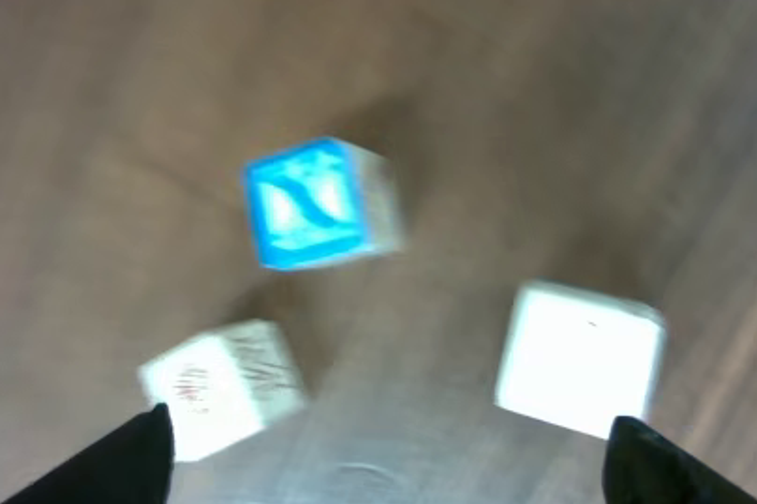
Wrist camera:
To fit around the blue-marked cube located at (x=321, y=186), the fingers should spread 0.04 m.
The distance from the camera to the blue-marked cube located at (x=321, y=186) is 0.16 m.
